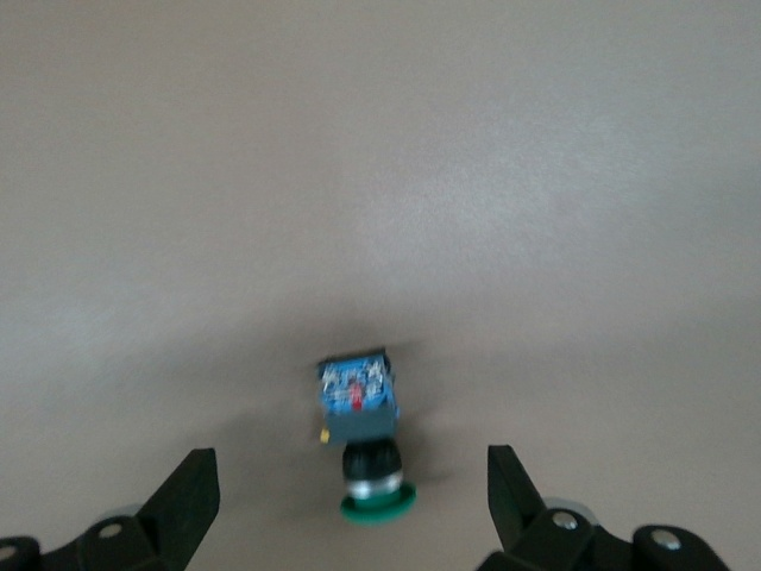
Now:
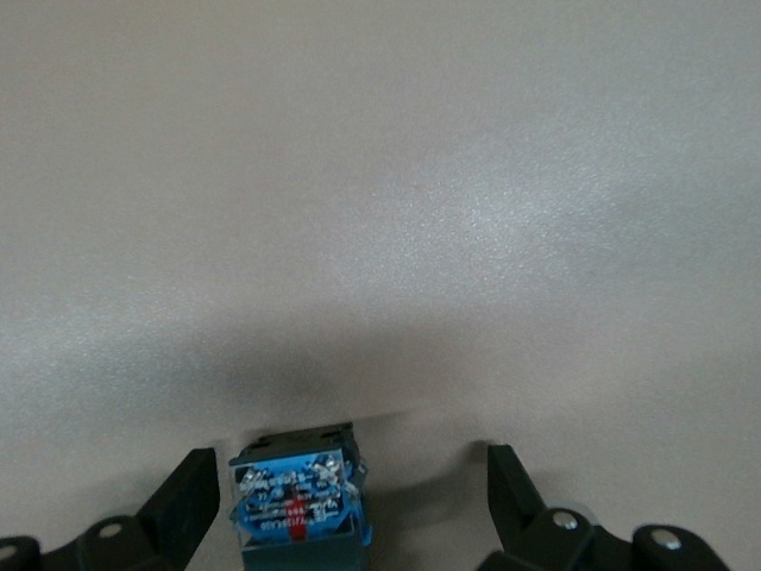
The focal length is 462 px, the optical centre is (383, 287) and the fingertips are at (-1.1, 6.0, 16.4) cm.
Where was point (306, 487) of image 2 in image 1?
[362, 381]
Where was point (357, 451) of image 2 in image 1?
[390, 363]
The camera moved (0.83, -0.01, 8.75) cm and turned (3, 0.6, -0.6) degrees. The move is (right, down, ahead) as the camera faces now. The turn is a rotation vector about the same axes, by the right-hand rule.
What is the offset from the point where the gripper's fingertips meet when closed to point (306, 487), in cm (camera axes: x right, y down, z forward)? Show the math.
Same point in image 1: (362, 381)
Lens distortion: small
Without the rotation = (362, 381) rotated by (-3, -0.6, 0.6) degrees = (356, 406)
Disparity in y = 406 - 487 = -81 px
Pixels from centre = 406 - 287 = 119 px
Depth = (focal length * move down - pixels from centre * move ahead) / disparity = (462 * (-0.01) - 119 * 8.75) / (-81) = (-4.62 - 1041.25) / (-81) = -1045.87 / (-81) = 12.9 cm
Right of the camera = (x - centre x) * depth / focal length = (306 - 383) * 12.9 / 462 = -2.2 cm
Down from the camera = (y - centre y) * depth / focal length = (487 - 287) * 12.9 / 462 = 5.6 cm
Offset = (right, down, depth) - fingertips = (-2.2, 5.6, 12.9) - (-1.1, 6.0, 16.4) = (-1.1, -0.4, -3.5) cm
If I closed now, would that point be between the fingertips? maybe
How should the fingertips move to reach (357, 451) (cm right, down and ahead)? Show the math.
Same point in image 1: (390, 363)
Lens distortion: small
Without the rotation = (390, 363) rotated by (-3, -0.6, 0.6) degrees = (384, 388)
Disparity in y = 388 - 451 = -63 px
Pixels from centre = 388 - 287 = 101 px
Depth = (focal length * move down - pixels from centre * move ahead) / disparity = (462 * (-0.01) - 101 * 8.75) / (-63) = (-4.62 - 883.75) / (-63) = -888.37 / (-63) = 14.1 cm
Right of the camera = (x - centre x) * depth / focal length = (357 - 383) * 14.1 / 462 = -0.8 cm
Down from the camera = (y - centre y) * depth / focal length = (451 - 287) * 14.1 / 462 = 5.0 cm
Offset = (right, down, depth) - fingertips = (-0.8, 5.0, 14.1) - (-1.1, 6.0, 16.4) = (0.3, -1.0, -2.3) cm
If I closed now, would that point be between the fingertips? maybe
